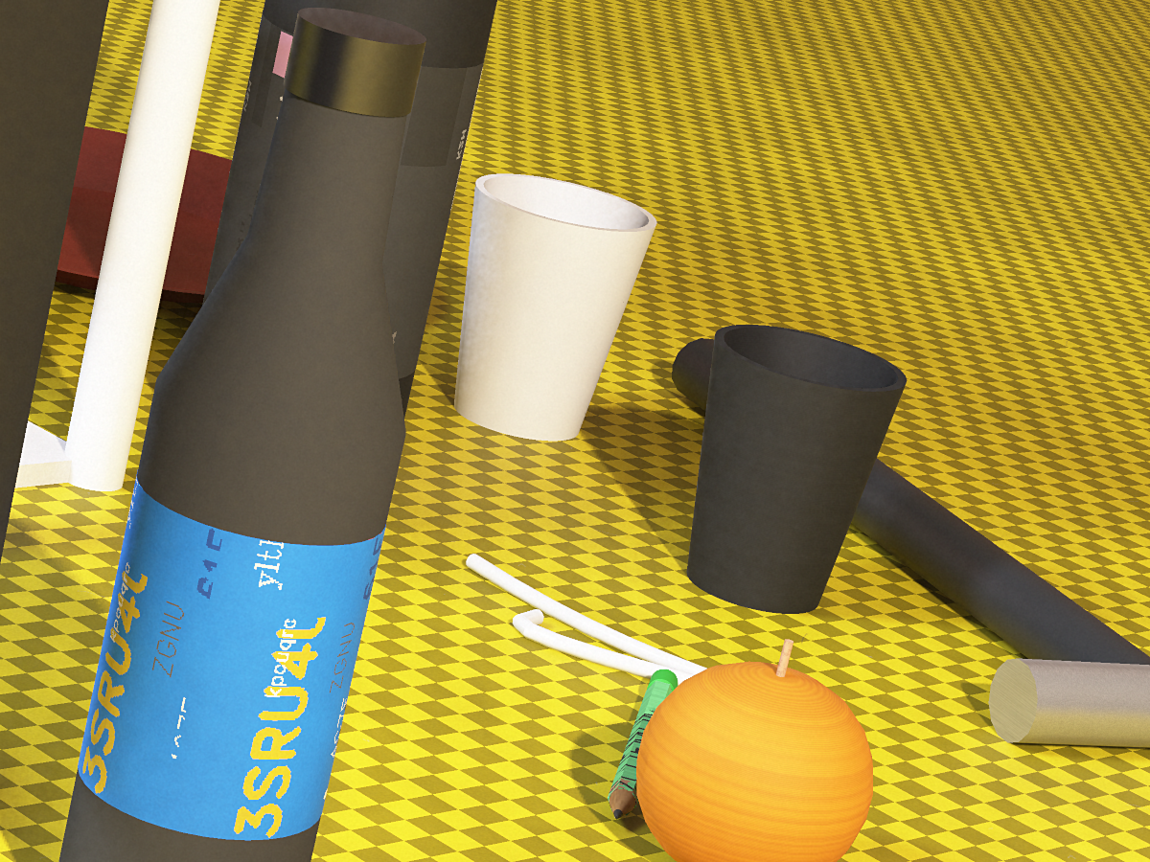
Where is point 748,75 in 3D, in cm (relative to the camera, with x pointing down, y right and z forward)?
(-20.4, 10.0, 220.7)

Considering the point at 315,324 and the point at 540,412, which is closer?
the point at 315,324

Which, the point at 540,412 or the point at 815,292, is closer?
the point at 540,412

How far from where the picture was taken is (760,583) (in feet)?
4.200

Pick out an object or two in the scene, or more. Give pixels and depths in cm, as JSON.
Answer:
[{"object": "cup", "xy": [543, 301], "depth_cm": 139.2}]

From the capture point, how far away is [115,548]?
1.200 meters

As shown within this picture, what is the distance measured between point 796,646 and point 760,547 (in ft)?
0.126

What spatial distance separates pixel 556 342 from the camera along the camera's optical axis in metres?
1.399

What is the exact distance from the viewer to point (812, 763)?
3.354ft

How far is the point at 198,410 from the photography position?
880 millimetres

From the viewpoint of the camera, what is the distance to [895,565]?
136.7cm

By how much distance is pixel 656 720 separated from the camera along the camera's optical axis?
104.2cm

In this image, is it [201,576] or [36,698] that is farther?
[36,698]

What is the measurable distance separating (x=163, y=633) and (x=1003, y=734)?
40.0 centimetres

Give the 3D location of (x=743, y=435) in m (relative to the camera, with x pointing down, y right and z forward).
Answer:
(0.001, 0.055, 1.266)

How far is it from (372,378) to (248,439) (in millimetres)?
33

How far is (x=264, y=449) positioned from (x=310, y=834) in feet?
0.346

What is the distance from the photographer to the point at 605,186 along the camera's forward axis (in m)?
1.846
